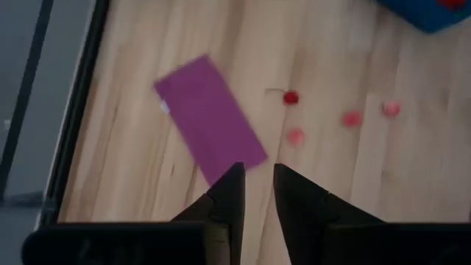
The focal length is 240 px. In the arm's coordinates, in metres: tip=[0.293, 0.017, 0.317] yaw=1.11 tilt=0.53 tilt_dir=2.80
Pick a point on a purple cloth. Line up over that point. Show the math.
Purple cloth: pixel (219, 137)
Where the gripper would land: (256, 176)
Offset right in the image ≈ -0.066 m
Offset up in the image ≈ 0.071 m
Image right, in the arm's axes = (cos(yaw), sin(yaw)) = (cos(1.11), sin(1.11)) = (0.445, 0.896)
Image up, in the arm's axes = (-sin(yaw), cos(yaw)) = (-0.896, 0.445)
Move = offset right * image right + offset up * image up = -0.066 * (0.445, 0.896) + 0.071 * (-0.896, 0.445) = (-0.093, -0.028) m
Target = tip + move = (0.293, 0.017) + (-0.093, -0.028) = (0.200, -0.011) m
Length of the move = sqrt((-0.093)^2 + (-0.028)^2) = 0.097 m
Already lined up (within 0.02 m)? 0.097 >= 0.02, so no
